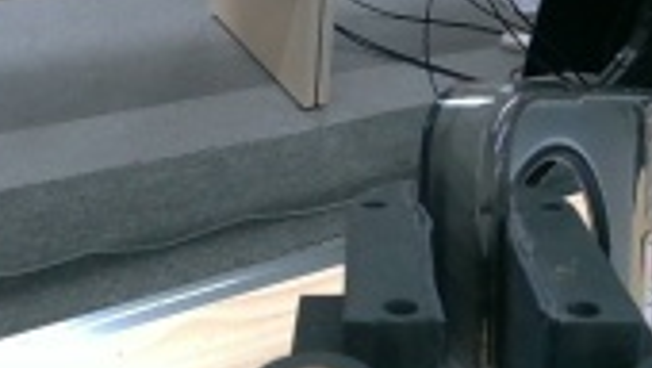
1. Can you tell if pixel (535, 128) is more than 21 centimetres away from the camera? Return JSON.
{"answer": false}
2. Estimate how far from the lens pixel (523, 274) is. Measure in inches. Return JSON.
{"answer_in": 3.4}
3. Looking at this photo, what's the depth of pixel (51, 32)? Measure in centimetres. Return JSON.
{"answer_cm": 207.2}
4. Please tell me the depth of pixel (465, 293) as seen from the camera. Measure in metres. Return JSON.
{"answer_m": 0.106}
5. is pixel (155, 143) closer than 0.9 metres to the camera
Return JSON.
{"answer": false}
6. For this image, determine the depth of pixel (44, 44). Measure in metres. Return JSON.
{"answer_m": 2.022}
